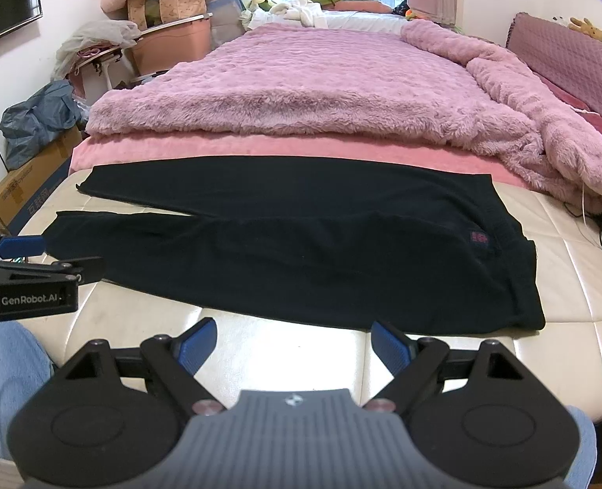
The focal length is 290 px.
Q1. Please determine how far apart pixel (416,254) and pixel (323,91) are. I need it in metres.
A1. ~0.411 metres

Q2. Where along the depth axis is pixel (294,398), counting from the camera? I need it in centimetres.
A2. ~5.7 centimetres

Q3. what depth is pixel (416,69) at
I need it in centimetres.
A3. ~90.2 centimetres

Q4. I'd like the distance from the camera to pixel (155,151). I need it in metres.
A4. ~0.629 metres

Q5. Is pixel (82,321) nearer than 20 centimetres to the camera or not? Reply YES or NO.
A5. NO

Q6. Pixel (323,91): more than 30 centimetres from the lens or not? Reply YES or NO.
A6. YES

